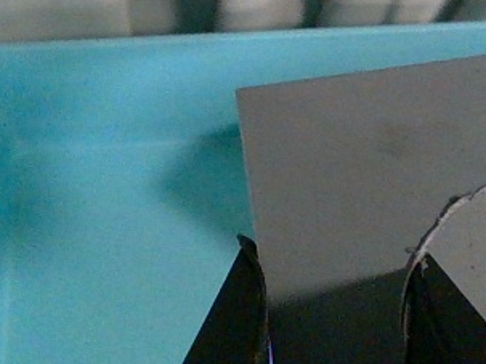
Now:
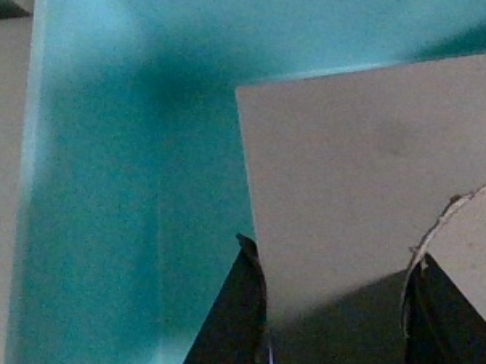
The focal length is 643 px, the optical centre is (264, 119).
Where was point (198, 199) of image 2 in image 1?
[41, 233]
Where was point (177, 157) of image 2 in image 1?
[28, 203]
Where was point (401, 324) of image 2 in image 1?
on the gripper
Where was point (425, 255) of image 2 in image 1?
on the gripper
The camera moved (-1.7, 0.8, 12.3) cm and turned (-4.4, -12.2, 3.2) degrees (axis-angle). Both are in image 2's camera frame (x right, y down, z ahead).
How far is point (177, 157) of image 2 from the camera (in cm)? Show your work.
Same point in image 1: (28, 203)
Lens distortion: small
With the camera's turn undone = (28, 203) rotated by (4.4, 12.2, -3.2) degrees = (179, 159)
Disparity in x = 179 - 177 = 2 px, too small to triangulate
Depth by eye: about 27.3 cm
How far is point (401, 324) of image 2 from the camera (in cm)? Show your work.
Same point in image 1: it moves with the camera, so can't triangulate
Depth by eye: about 9.0 cm
